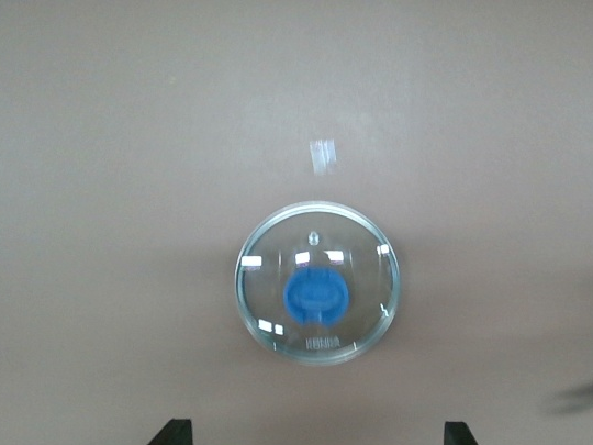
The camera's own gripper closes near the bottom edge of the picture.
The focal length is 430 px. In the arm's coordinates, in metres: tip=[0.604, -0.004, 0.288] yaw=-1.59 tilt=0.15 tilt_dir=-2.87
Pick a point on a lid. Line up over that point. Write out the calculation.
Lid: at (317, 274)
Spot straight below the gripper: (324, 276)
Offset right in the picture ~ -0.006 m
Offset up in the picture ~ 0.002 m
Picture right, in the arm's axes = (cos(yaw), sin(yaw)) = (cos(-1.59), sin(-1.59)) = (-0.019, -1.000)
Picture up, in the arm's axes = (-sin(yaw), cos(yaw)) = (1.000, -0.019)
Move = offset right * picture right + offset up * picture up = -0.006 * (-0.019, -1.000) + 0.002 * (1.000, -0.019) = (0.002, 0.006) m
Target = tip + move = (0.604, -0.004) + (0.002, 0.006) = (0.606, 0.002) m
Length of the move = sqrt(0.002**2 + 0.006**2) = 0.006 m
Already lined up (within 0.02 m)? 0.006 < 0.02, so yes
